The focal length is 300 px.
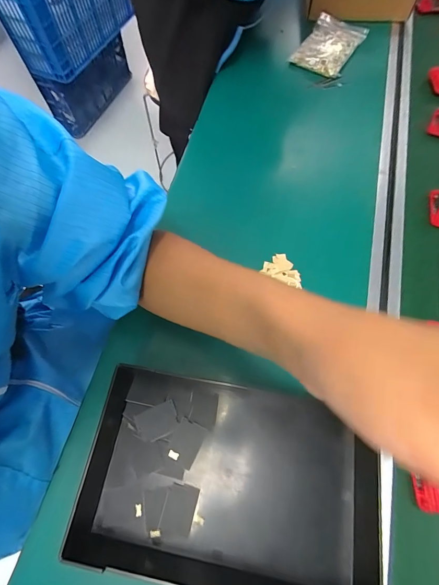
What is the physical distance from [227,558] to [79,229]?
1.057 ft

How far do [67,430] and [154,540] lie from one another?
0.16 m

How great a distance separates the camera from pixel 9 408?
0.35m

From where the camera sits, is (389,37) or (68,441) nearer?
(68,441)

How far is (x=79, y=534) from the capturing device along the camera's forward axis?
291mm

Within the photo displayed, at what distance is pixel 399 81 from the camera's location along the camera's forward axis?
49.5cm

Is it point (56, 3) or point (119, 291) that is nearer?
point (119, 291)

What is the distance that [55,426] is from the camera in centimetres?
35.9

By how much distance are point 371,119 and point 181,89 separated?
0.39 meters

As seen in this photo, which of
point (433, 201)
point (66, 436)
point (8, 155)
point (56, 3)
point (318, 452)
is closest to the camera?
point (8, 155)

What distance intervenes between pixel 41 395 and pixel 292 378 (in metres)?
0.29

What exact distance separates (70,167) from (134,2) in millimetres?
508

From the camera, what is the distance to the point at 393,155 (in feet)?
1.49

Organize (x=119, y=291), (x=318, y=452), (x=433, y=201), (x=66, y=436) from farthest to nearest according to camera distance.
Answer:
1. (x=433, y=201)
2. (x=66, y=436)
3. (x=318, y=452)
4. (x=119, y=291)

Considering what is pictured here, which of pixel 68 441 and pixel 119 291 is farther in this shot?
pixel 68 441

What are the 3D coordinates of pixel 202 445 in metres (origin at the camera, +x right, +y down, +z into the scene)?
(-0.017, 0.158, 0.309)

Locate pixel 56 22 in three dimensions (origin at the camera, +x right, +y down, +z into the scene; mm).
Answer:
(-584, -969, 1050)

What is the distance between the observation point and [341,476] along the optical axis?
302 millimetres

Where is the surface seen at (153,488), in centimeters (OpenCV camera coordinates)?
(-6.6, 19.5, 30.0)

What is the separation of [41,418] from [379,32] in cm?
87.9

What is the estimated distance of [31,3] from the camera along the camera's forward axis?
0.92 metres

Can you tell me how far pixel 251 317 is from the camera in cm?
17.5

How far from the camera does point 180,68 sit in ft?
1.84
